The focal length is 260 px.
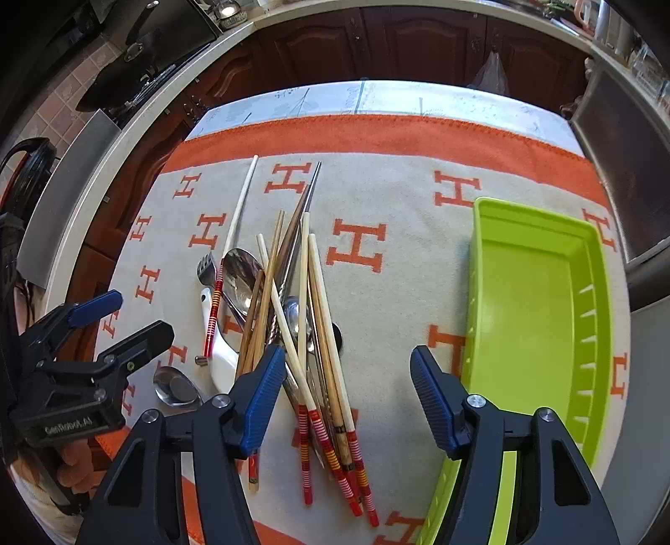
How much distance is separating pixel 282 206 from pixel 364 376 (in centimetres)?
17.3

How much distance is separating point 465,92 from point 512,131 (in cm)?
9.9

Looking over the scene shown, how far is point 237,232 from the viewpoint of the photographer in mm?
242

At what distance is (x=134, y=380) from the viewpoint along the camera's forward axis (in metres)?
0.22

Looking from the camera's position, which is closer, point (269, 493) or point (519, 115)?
point (269, 493)

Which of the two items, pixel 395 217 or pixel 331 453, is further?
pixel 395 217

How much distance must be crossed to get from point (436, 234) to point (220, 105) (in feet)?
2.28

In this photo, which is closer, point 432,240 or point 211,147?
point 432,240

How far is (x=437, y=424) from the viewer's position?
0.254 feet

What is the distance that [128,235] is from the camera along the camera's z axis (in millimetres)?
302

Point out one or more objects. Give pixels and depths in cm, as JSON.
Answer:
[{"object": "lime green tray", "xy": [536, 302], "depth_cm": 16.4}]

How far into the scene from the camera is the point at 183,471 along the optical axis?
17.3 cm

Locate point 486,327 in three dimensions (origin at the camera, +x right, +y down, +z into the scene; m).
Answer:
(0.102, 0.028, 0.167)

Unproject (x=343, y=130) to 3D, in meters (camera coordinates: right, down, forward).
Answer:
(-0.004, -0.185, 0.261)

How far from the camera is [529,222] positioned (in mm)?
154

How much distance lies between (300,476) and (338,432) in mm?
57

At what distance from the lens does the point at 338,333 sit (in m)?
0.18

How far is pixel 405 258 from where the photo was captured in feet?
0.65
